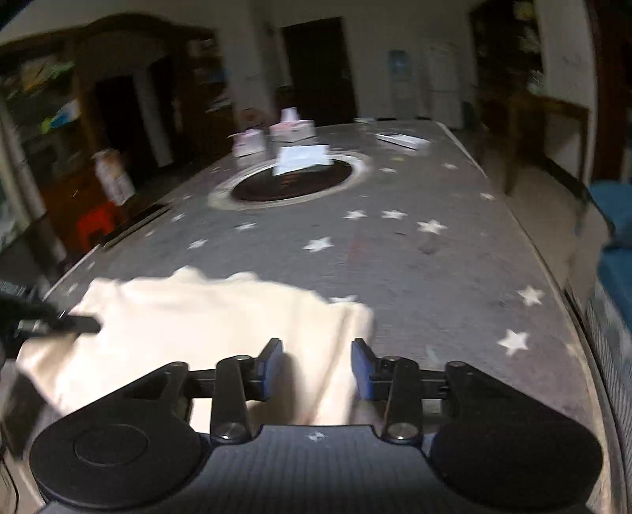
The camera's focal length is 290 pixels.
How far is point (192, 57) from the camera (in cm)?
278.0
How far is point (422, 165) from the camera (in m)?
0.477
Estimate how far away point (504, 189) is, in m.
1.834
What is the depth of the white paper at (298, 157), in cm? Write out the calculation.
Actual size ≈ 12.3 cm
Opposite edges: (275, 162), (329, 151)
Apparent size = √((329 − 275)² + (162 − 151)²) = 55 px
Depth = focal length × actual size ÷ apparent size = 290 × 12.3 ÷ 55 = 64.9 cm
